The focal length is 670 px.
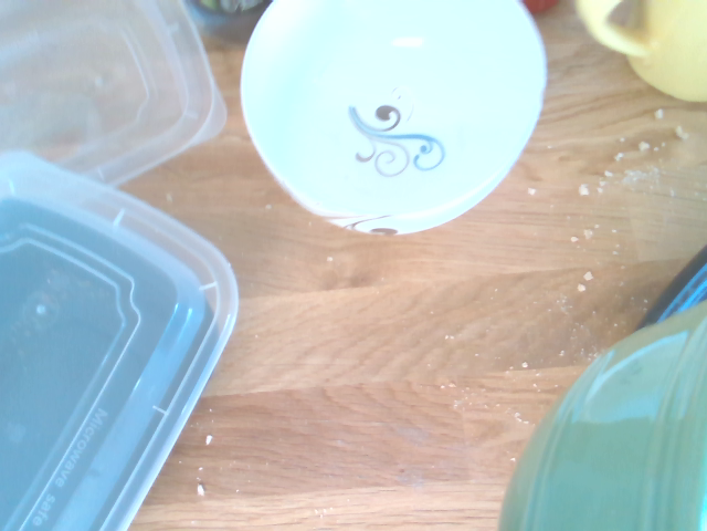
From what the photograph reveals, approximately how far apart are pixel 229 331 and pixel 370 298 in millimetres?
81

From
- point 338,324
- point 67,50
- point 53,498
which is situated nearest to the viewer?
point 53,498

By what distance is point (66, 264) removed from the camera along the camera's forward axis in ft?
0.979

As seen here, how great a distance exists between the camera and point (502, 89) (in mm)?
334

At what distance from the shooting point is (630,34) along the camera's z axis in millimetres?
327

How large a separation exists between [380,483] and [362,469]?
0.011 meters

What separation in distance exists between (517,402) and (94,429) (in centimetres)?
19.0

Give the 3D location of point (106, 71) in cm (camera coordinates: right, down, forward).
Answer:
(-14.5, -11.0, 39.4)

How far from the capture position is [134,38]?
39.7cm

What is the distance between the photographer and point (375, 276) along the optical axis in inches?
13.63

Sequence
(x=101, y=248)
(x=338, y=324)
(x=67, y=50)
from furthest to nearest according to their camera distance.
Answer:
(x=67, y=50), (x=338, y=324), (x=101, y=248)

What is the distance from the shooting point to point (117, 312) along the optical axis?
0.953 feet

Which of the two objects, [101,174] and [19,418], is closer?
[19,418]

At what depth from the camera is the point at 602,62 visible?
371 mm

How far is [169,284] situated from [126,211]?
45mm

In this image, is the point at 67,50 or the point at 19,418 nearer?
the point at 19,418

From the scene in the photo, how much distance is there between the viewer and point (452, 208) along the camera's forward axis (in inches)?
11.61

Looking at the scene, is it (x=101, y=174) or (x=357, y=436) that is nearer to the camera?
(x=357, y=436)

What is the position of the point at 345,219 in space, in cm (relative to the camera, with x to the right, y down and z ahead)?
(-0.5, -1.8, 29.8)

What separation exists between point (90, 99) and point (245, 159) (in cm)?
10.2

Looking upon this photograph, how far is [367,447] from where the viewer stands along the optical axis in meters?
0.324

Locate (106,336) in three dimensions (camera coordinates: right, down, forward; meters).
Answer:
(-0.106, 0.033, 0.287)

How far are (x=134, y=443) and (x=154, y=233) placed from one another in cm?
9.2
